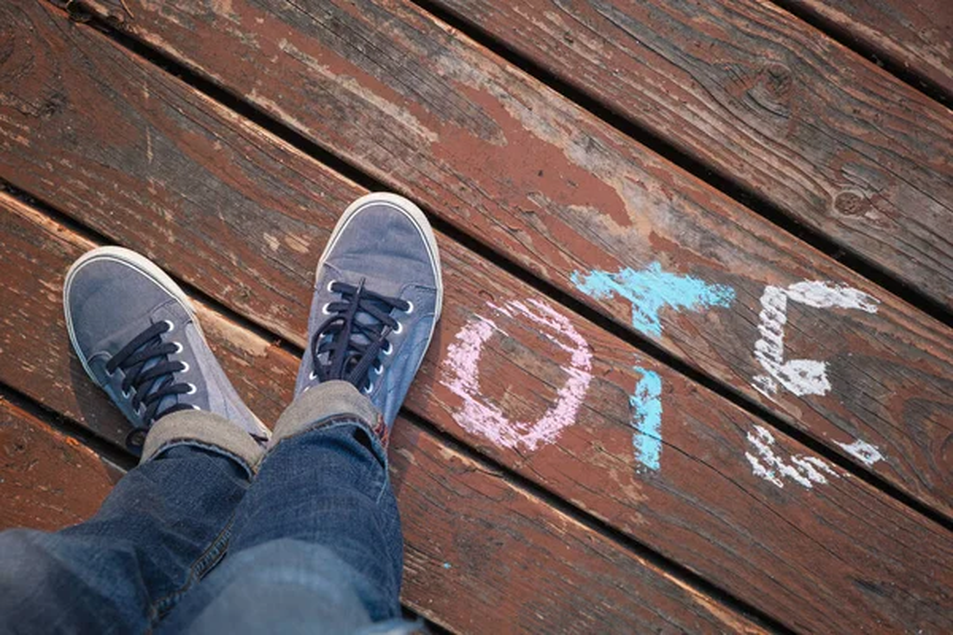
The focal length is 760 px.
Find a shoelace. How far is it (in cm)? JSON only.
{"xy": [150, 377], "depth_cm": 57.4}
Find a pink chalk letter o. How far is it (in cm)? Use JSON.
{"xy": [491, 415], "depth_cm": 58.1}
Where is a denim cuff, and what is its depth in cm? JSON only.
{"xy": [202, 437], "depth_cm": 53.3}
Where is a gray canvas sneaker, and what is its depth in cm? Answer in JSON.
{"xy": [375, 302], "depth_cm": 59.7}
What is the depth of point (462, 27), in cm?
57.6
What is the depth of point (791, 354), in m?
0.583
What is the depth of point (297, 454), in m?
0.499
